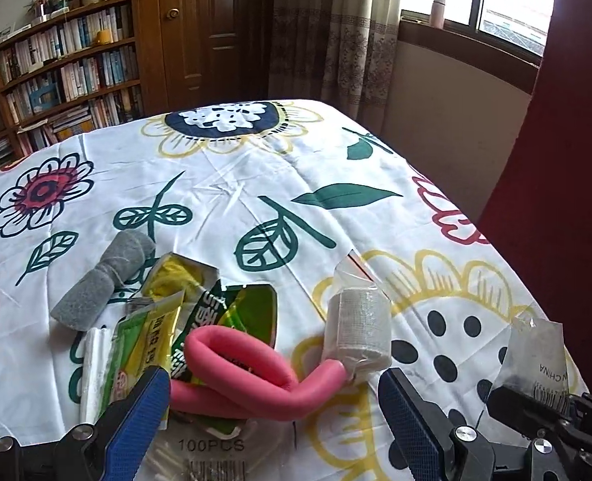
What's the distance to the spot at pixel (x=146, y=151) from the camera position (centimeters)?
31.9 centimeters
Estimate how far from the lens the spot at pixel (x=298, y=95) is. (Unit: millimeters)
1644 millimeters
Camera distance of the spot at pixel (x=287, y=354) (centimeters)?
16.8 centimeters
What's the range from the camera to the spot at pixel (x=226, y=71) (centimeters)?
171.2 centimeters
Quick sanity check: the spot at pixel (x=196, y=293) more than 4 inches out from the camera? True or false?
true
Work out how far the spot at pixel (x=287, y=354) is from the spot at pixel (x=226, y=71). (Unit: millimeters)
1982 millimeters
